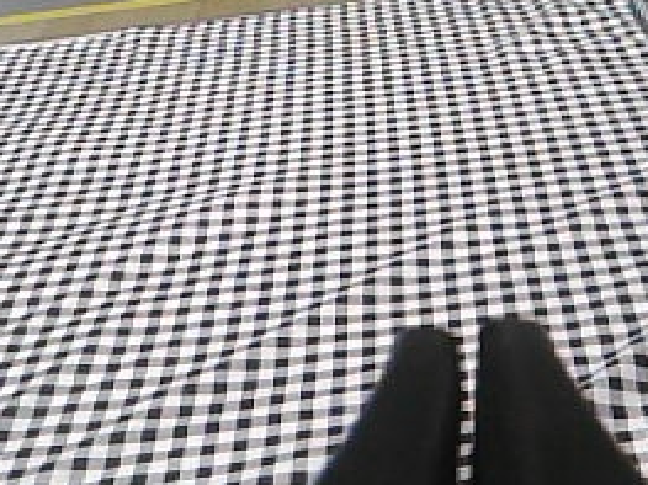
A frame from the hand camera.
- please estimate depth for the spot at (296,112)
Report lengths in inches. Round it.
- About 48 inches.
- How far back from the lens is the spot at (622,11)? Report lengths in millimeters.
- Depth: 1291 millimeters.
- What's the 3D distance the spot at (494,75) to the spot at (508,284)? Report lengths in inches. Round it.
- Roughly 14 inches in a straight line.
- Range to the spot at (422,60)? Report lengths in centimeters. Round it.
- Estimated at 128 centimeters.
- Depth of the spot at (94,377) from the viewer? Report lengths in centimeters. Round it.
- Depth: 91 centimeters.
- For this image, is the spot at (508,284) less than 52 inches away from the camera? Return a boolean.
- true
